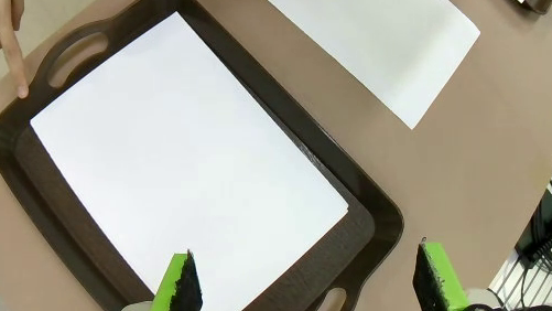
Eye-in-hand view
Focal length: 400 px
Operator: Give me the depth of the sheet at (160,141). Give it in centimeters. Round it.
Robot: 40 centimeters.
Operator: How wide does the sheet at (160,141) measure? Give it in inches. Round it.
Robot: 8 inches.
